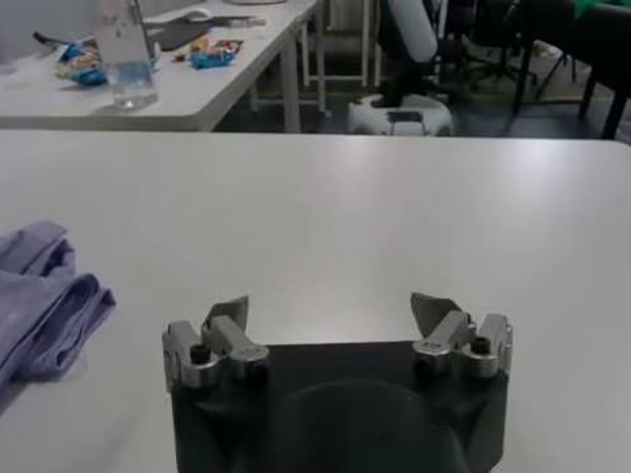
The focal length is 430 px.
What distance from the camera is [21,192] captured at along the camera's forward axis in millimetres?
474

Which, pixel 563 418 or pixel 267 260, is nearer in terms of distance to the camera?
pixel 563 418

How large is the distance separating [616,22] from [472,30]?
1.737m

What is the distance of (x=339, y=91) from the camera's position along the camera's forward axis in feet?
11.291

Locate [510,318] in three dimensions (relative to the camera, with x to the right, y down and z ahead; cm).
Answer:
(13.5, 5.6, 28.5)

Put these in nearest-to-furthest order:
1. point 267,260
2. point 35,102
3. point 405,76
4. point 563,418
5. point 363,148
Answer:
1. point 563,418
2. point 267,260
3. point 363,148
4. point 35,102
5. point 405,76

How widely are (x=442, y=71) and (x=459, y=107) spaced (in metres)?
0.820

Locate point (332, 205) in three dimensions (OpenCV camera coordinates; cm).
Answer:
(1.7, -3.1, 42.2)

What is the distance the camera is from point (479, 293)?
30.7 centimetres

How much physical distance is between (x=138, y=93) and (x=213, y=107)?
0.118 meters

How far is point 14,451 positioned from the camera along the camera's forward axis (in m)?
0.230

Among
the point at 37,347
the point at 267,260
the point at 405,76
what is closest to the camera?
the point at 37,347

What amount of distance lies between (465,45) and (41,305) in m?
3.631

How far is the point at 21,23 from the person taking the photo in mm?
1934

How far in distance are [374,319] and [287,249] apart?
0.107 metres

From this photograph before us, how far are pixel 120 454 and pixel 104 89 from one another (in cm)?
74.5

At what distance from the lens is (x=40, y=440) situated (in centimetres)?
23.4

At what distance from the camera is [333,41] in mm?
4720

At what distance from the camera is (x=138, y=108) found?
2.275 ft

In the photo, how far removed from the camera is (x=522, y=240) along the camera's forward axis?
358 mm

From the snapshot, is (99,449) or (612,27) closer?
(99,449)

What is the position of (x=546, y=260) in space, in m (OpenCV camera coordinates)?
(0.188, 0.019, 0.335)

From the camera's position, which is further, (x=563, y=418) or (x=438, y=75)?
(x=438, y=75)
